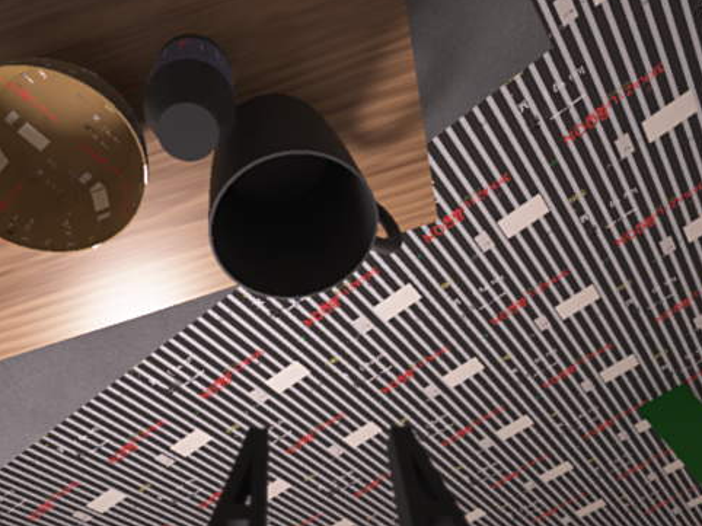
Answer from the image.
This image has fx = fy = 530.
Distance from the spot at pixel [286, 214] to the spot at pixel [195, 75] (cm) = 14.7
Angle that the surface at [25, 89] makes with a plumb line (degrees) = 90
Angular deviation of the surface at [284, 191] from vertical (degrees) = 89
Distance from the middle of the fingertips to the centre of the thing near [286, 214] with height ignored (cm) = 4.4
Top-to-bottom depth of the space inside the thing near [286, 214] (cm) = 11.5
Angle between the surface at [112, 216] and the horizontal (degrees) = 80
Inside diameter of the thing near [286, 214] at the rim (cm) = 9.2
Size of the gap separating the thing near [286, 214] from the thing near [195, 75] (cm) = 0.6
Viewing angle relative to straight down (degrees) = 37
